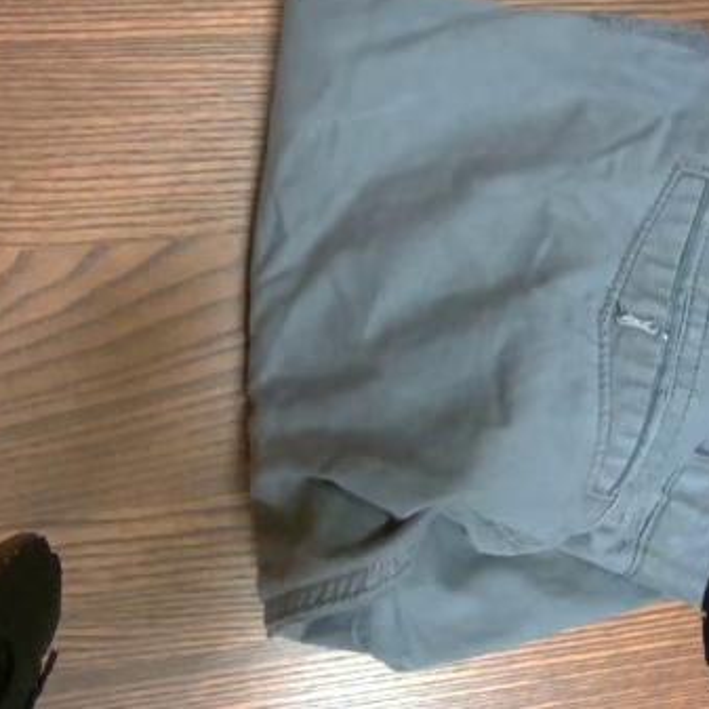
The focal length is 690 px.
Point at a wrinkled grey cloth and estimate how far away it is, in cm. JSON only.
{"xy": [583, 291], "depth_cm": 28.6}
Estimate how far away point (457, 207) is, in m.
0.30
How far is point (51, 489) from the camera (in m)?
0.30
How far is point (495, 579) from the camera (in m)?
0.31
